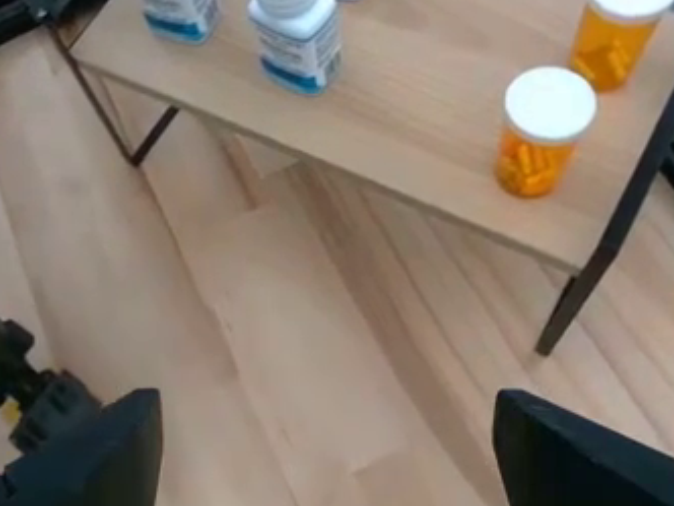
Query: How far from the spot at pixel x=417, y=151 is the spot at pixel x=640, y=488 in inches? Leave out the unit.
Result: 14.5
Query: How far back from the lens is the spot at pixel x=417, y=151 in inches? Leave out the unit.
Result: 16.9
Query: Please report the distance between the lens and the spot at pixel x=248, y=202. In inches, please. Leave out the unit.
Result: 23.4
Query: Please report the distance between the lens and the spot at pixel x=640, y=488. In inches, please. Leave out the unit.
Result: 2.8
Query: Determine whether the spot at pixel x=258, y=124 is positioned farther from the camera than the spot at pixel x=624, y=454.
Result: Yes
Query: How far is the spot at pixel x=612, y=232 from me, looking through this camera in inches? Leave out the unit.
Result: 14.1
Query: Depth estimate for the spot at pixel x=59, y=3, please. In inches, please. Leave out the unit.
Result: 23.6
